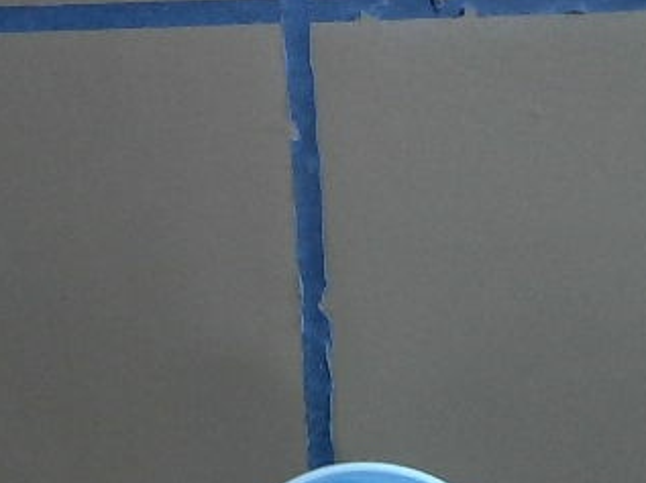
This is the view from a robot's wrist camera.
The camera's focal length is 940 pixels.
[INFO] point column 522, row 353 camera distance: 31.2 cm
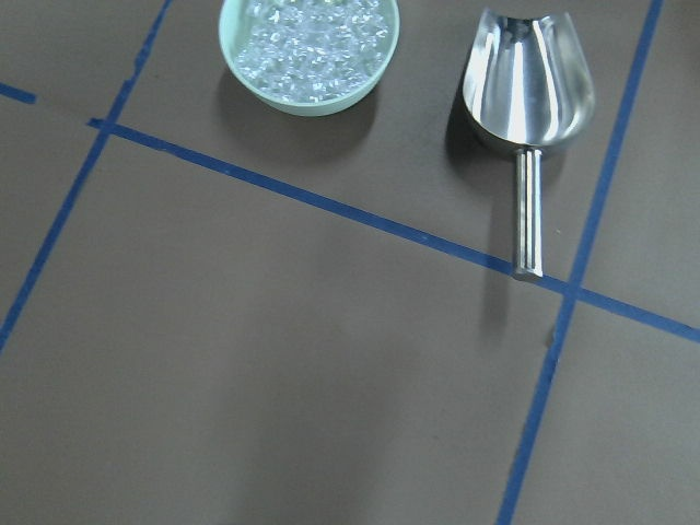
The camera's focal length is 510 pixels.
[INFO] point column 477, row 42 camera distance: 39.4 cm
